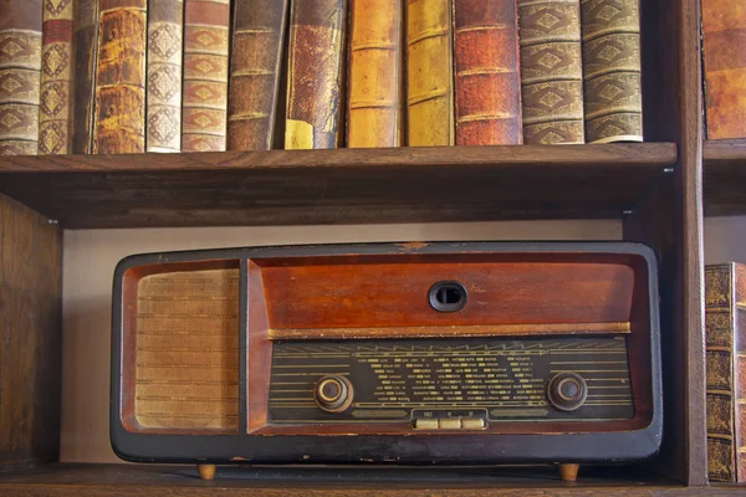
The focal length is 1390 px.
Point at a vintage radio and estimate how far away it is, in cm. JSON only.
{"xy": [387, 354], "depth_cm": 151.9}
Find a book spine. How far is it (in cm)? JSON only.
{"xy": [720, 374], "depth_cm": 149.9}
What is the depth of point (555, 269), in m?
1.516
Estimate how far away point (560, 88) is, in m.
1.535
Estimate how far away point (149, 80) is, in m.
1.566
